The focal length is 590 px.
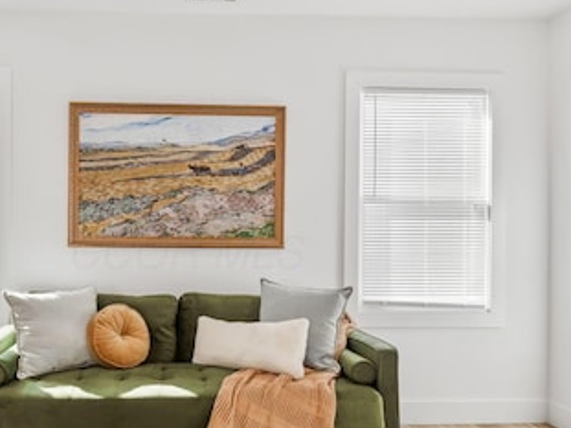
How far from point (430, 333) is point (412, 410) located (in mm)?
494

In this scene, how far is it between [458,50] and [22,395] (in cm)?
327

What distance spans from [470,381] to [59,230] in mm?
2727

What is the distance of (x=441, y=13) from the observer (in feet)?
12.8

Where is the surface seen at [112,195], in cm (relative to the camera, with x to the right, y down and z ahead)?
(-105, -11, 346)

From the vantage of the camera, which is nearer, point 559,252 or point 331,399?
point 331,399

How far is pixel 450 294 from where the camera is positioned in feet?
12.7

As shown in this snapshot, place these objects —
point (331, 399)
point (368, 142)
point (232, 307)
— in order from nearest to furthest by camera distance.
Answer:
point (331, 399) < point (232, 307) < point (368, 142)

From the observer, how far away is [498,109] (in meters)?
4.03

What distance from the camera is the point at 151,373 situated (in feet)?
9.28

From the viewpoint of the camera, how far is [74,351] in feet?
9.22

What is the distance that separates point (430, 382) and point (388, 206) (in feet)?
3.72

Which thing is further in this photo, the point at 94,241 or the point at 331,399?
the point at 94,241

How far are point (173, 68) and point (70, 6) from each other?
71cm

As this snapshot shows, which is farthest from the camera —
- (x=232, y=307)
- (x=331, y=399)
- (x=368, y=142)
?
(x=368, y=142)

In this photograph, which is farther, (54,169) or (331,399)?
(54,169)

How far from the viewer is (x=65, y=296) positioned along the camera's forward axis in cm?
294

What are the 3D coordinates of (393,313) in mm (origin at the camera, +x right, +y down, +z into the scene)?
(650, 625, 3787)

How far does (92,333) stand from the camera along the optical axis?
113 inches

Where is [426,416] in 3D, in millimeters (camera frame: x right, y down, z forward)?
(860, 1269, 3795)

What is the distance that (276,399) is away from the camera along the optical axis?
2.63 meters

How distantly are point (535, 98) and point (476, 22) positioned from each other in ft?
1.98

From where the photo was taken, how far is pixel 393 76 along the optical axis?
3.88 m
